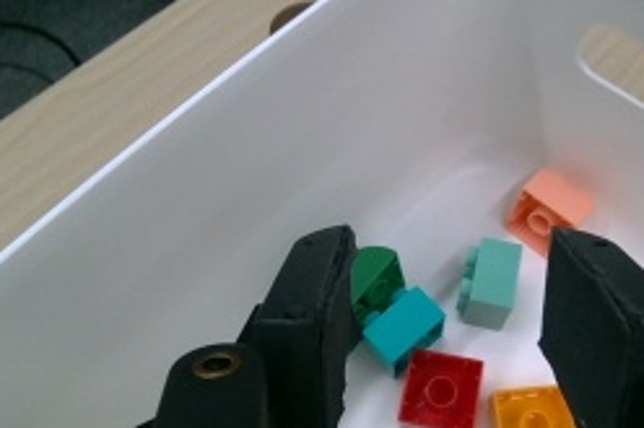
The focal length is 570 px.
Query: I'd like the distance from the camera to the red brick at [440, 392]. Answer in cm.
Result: 23.8 cm
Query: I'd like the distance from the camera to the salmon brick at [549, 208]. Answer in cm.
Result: 26.6 cm
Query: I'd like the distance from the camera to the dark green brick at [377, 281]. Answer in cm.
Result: 25.1 cm
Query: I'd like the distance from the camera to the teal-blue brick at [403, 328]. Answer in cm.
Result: 23.9 cm
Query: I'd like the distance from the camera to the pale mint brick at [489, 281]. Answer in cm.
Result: 24.6 cm
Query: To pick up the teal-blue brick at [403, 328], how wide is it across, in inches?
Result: 0.9 in
